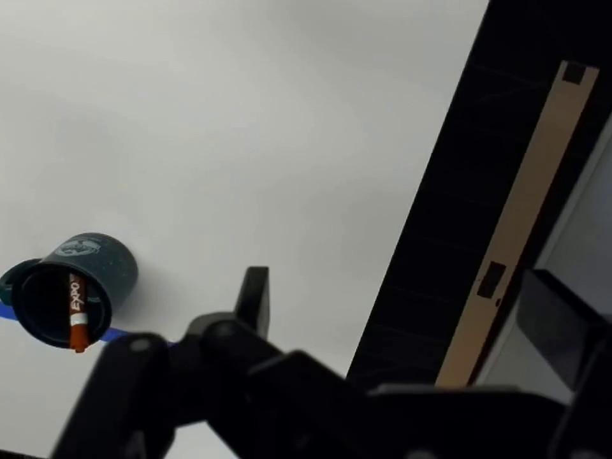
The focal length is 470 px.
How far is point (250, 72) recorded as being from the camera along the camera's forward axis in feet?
1.57

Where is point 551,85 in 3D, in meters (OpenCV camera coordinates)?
(0.664, -0.390, 1.274)

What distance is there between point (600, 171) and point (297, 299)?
1091 millimetres

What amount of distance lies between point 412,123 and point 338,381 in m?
0.45

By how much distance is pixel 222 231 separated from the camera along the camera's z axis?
54.7 centimetres

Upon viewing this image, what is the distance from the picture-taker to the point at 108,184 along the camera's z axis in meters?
0.52

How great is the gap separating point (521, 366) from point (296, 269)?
115.8 centimetres

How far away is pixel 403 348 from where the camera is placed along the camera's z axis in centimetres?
160.3

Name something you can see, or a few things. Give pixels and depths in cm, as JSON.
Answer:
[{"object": "marker", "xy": [77, 311], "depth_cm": 49.0}, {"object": "mug cup", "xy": [114, 270], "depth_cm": 51.2}]

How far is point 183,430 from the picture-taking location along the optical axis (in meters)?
0.66

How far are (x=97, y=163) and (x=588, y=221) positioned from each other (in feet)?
4.10

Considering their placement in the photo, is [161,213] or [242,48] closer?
[242,48]

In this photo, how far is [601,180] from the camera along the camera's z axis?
1260mm

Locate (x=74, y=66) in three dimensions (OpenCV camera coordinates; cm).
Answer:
(-23.5, -16.6, 47.7)

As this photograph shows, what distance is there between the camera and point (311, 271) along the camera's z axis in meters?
0.57

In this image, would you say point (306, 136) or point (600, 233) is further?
point (600, 233)

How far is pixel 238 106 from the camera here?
1.612ft

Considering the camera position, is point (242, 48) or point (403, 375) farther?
point (403, 375)
